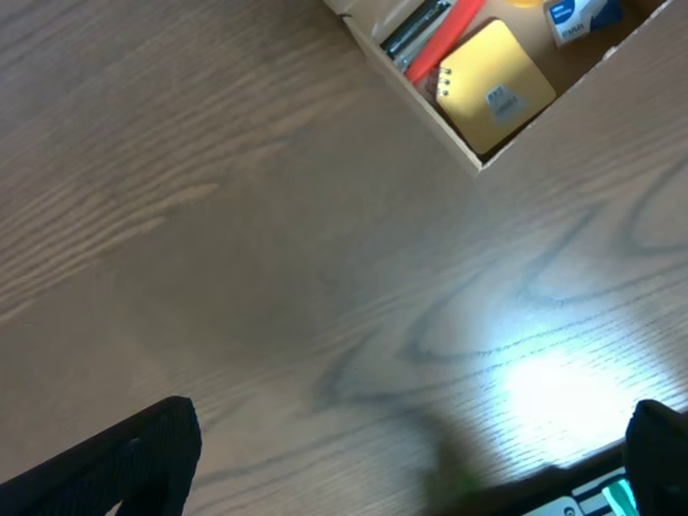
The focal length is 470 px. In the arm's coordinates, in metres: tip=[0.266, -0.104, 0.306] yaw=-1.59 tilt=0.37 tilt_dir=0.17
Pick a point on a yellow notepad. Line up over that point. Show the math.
Yellow notepad: at (495, 91)
Going straight down, the gripper lands at: (432, 264)
Error right in the image ≈ 0.047 m
Error up in the image ≈ 0.144 m
Image right, in the arm's axes = (cos(yaw), sin(yaw)) = (cos(-1.59), sin(-1.59)) = (-0.019, -1.000)
Image up, in the arm's axes = (-sin(yaw), cos(yaw)) = (1.000, -0.019)
Move = error right × image right + error up × image up = 0.047 × (-0.019, -1.000) + 0.144 × (1.000, -0.019) = (0.143, -0.050) m
New position = tip + move = (0.266, -0.104) + (0.143, -0.050) = (0.409, -0.154) m
Distance to move = √(0.143² + (-0.050)²) = 0.151 m
Lined up to begin with (within 0.02 m)? 0.151 ≥ 0.02, so no
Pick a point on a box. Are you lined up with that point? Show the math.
Box: at (526, 23)
Going straight down, the gripper lands at: (432, 264)
Error right in the image ≈ 0.073 m
Error up in the image ≈ 0.200 m
Image right, in the arm's axes = (cos(yaw), sin(yaw)) = (cos(-1.59), sin(-1.59)) = (-0.019, -1.000)
Image up, in the arm's axes = (-sin(yaw), cos(yaw)) = (1.000, -0.019)
Move = error right × image right + error up × image up = 0.073 × (-0.019, -1.000) + 0.200 × (1.000, -0.019) = (0.199, -0.077) m
New position = tip + move = (0.266, -0.104) + (0.199, -0.077) = (0.465, -0.181) m
Distance to move = √(0.199² + (-0.077)²) = 0.213 m
Lined up (within 0.02 m)? 0.213 ≥ 0.02, so no
